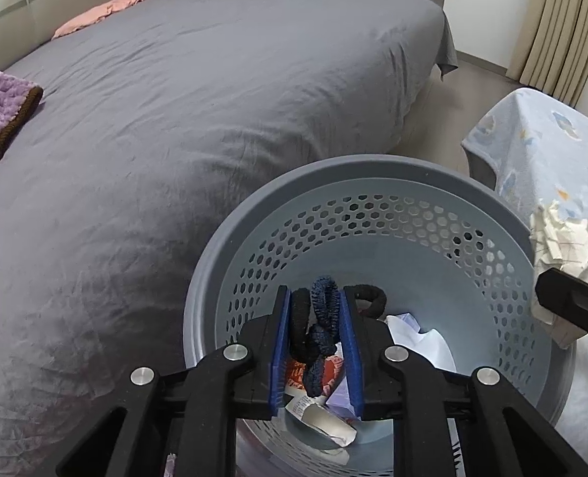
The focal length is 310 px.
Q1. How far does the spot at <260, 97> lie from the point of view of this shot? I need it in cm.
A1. 31.0 cm

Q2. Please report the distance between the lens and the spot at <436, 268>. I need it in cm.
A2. 29.7 cm

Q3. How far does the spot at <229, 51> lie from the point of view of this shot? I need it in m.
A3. 0.394 m

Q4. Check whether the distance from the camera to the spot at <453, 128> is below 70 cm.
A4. no

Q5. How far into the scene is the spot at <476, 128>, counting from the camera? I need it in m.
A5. 0.528 m

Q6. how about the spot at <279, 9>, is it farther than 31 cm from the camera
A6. yes

